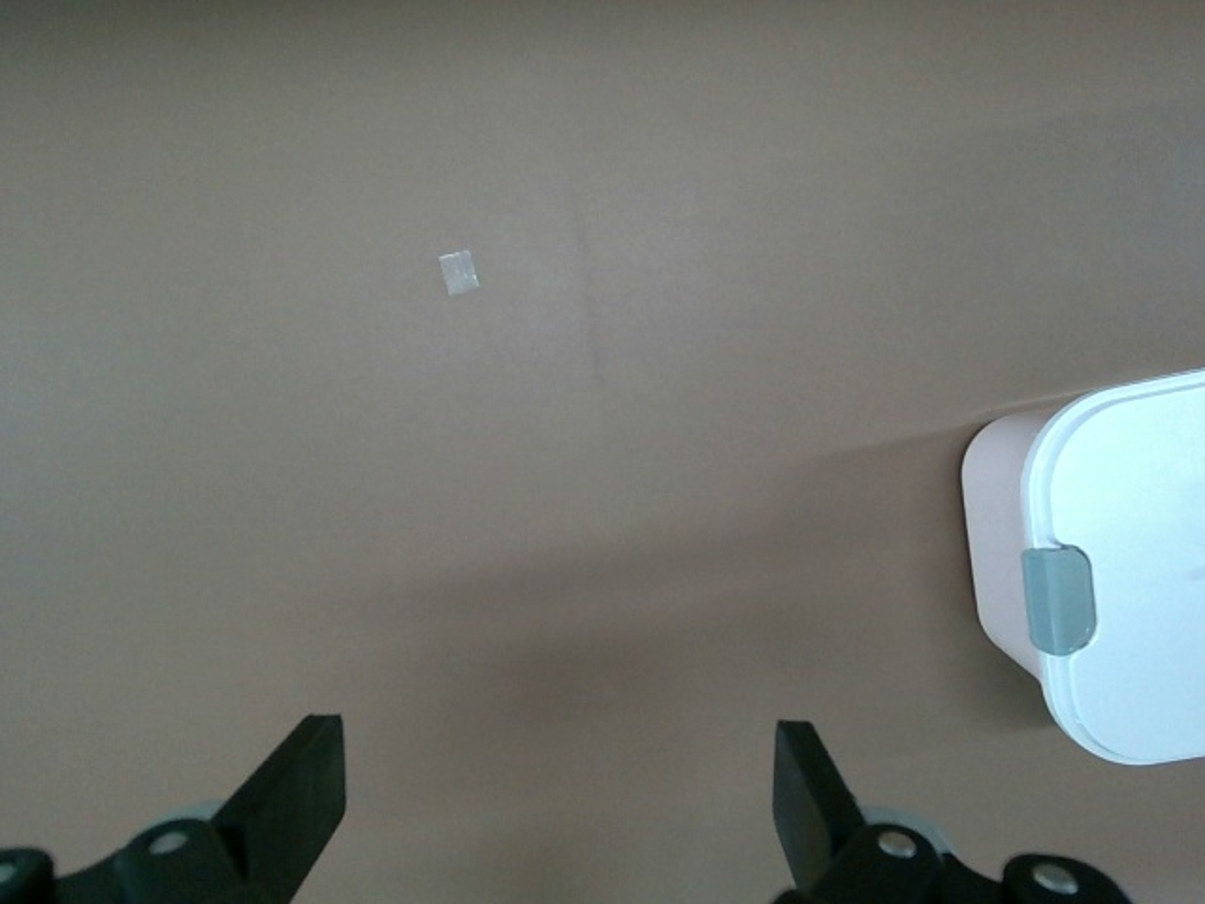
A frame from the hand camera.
Q1. Along the viewing direction, how far away is the clip near (1059,599)?
A1. roughly 17.1 inches

Q2. What's the clip near (1059,599)'s width?
A2. roughly 1.5 inches

Q3. how long the clip near (1059,599) in real life
A3. roughly 2.7 inches

